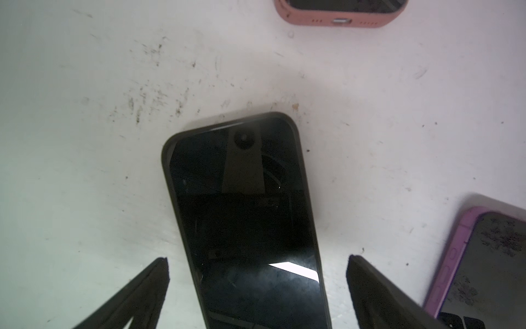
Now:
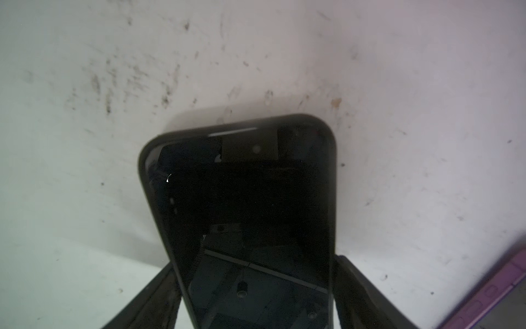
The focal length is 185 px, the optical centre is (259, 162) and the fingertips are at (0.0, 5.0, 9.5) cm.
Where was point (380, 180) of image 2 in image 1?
[338, 161]
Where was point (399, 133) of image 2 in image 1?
[344, 125]
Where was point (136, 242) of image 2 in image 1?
[147, 230]
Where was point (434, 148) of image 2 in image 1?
[372, 134]
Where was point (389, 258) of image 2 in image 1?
[361, 231]
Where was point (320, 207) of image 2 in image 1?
[297, 184]
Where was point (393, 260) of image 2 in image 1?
[365, 232]
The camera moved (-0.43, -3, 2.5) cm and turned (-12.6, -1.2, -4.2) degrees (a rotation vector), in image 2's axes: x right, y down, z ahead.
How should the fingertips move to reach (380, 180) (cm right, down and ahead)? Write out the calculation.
Match in image 1: (338, 161)
Lens distortion: small
With the camera's turn undone = (338, 161) rotated by (12.6, 1.2, 4.2) degrees = (346, 126)
Parallax in y = 126 − 180 = -54 px
Pixels from centre = 126 − 162 = -36 px
Depth = (focal length × move down − pixels from centre × move ahead) ÷ parallax = (185 × (-3) − (-36) × 2.5) ÷ (-54) = (-555 − (-90)) ÷ (-54) = -465 ÷ (-54) = 8.6 cm
Right of the camera = (x − centre x) × depth ÷ focal length = (380 − 259) × 8.6 ÷ 185 = 5.6 cm
Down from the camera = (y − centre y) × depth ÷ focal length = (180 − 162) × 8.6 ÷ 185 = 0.8 cm
From the fingertips = (right, down, depth) − fingertips = (5.6, 0.8, 8.6) − (0.0, 5.0, 9.5) = (5.6, -4.2, -0.9) cm
Between the fingers? no
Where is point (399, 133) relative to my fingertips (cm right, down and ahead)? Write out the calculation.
Match in image 1: (344, 125)
Lens distortion: small
With the camera's turn undone = (344, 125) rotated by (12.6, 1.2, 4.2) degrees = (359, 87)
Parallax in y = 87 − 133 = -46 px
Pixels from centre = 87 − 162 = -75 px
Depth = (focal length × move down − pixels from centre × move ahead) ÷ parallax = (185 × (-3) − (-75) × 2.5) ÷ (-46) = (-555 − (-187.5)) ÷ (-46) = -367.5 ÷ (-46) = 8.0 cm
Right of the camera = (x − centre x) × depth ÷ focal length = (399 − 259) × 8.0 ÷ 185 = 6.1 cm
Down from the camera = (y − centre y) × depth ÷ focal length = (133 − 162) × 8.0 ÷ 185 = -1.3 cm
From the fingertips = (right, down, depth) − fingertips = (6.1, -1.3, 8.0) − (0.0, 5.0, 9.5) = (6.1, -6.3, -1.5) cm
Between the fingers? no
